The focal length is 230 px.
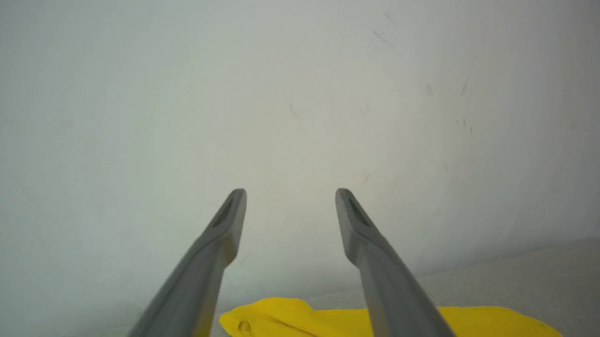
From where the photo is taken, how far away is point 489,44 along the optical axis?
1.011ft

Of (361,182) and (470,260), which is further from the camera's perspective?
(470,260)

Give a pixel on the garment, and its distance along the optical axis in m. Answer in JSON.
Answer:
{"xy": [328, 321], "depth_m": 0.265}

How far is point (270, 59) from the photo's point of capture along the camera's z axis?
0.886 feet

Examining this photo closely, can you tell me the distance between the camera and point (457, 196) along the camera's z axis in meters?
0.381

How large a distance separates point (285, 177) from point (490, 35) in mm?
345

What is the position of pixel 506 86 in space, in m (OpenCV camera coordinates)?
(0.315, -0.115, 0.333)

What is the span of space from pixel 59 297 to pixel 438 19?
0.654 metres

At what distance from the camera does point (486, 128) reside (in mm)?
349

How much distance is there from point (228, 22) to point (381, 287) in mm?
285

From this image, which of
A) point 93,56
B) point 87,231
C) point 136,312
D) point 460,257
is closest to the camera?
point 93,56

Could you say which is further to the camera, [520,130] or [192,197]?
[520,130]

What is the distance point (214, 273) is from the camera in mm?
69

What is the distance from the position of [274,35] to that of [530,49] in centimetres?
37.8

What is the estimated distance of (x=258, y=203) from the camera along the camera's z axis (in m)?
0.325

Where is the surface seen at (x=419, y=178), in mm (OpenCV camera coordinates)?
(189, 24, 356)

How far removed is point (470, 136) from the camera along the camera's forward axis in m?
0.349

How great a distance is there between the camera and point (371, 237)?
0.075 meters
